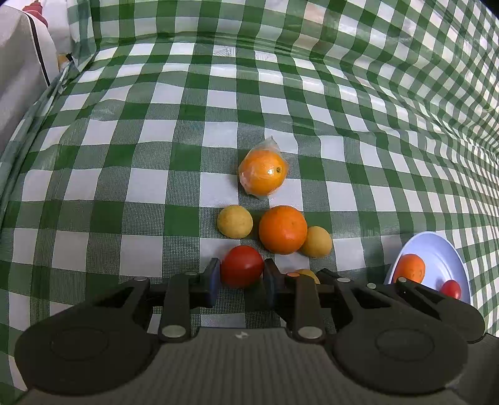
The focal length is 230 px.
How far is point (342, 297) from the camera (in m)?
0.079
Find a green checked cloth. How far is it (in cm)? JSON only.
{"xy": [376, 99], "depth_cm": 30.4}
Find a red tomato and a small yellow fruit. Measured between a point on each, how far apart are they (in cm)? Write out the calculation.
Red tomato: at (241, 267), depth ≈ 14.2 cm
Small yellow fruit: at (234, 221), depth ≈ 17.0 cm
Offset in the image plane ≈ 2.8 cm
Depth offset = 17.0 − 14.2 = 2.8 cm
Straight-line distance = √(offset in the image plane² + depth offset²) = √(2.8² + 2.8²) = 4.0 cm
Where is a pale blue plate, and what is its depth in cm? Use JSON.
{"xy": [421, 246], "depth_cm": 20.3}
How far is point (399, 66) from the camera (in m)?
0.309
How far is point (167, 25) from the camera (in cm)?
24.3
